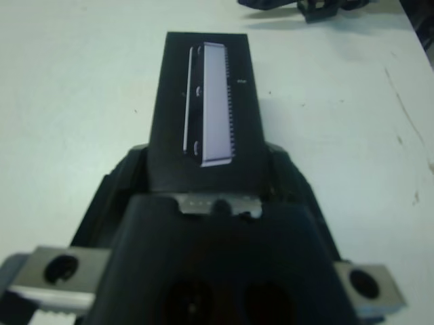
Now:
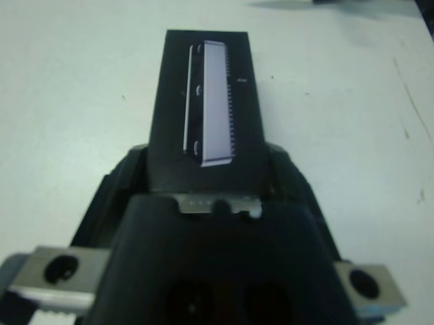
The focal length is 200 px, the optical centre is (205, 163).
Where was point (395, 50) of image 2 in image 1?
[386, 62]
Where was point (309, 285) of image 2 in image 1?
on the gripper
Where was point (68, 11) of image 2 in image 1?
[84, 36]
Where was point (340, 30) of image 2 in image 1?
[333, 45]
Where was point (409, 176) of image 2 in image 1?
[403, 179]
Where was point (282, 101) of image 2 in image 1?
[280, 112]
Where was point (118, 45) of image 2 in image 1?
[129, 65]
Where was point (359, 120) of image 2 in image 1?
[353, 128]
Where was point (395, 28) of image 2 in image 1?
[386, 41]
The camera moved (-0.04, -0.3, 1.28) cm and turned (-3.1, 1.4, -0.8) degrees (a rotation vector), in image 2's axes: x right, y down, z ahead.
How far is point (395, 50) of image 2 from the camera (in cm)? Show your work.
In image 1: (386, 62)
Lens distortion: too large to triangulate
Depth by eye ≈ 18.6 cm
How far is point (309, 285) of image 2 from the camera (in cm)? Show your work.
In image 1: it moves with the camera, so can't triangulate
Depth by eye ≈ 4.2 cm
